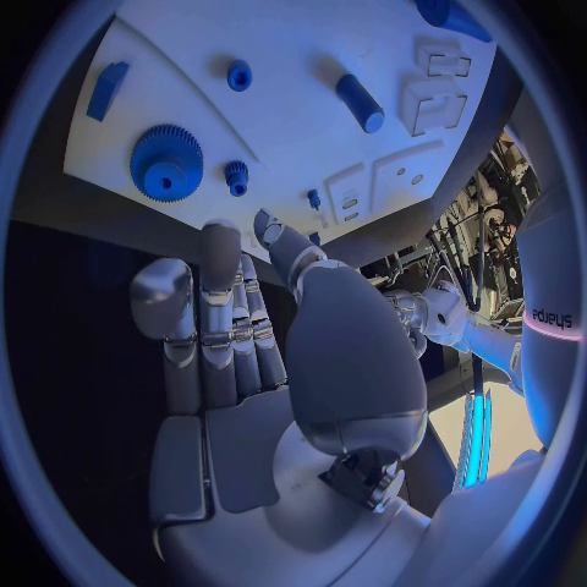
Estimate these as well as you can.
[INFO] measured distance pixel (x=199, y=125) to the blue gear seen at (x=166, y=163): 3.2 centimetres.
[INFO] pixel (x=261, y=257) / the small blue peg seen at (x=235, y=177) distance: 19.6 centimetres.
[INFO] range to the blue gear seen at (x=166, y=163): 8.1 centimetres.
[INFO] estimated depth of the small blue peg seen at (x=235, y=177): 12.3 centimetres.
[INFO] pixel (x=241, y=204) depth: 17.6 centimetres.
